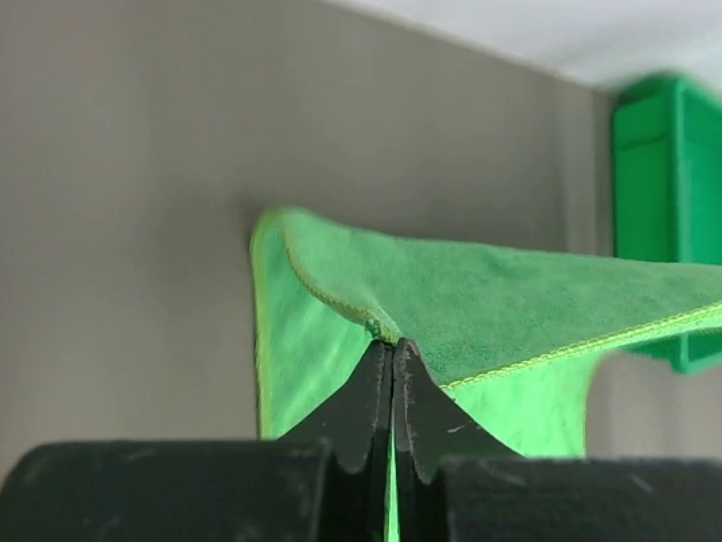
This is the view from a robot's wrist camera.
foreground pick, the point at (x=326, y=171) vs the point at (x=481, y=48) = the point at (x=326, y=171)
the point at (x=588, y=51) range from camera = 37.4cm
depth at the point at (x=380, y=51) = 29.2cm
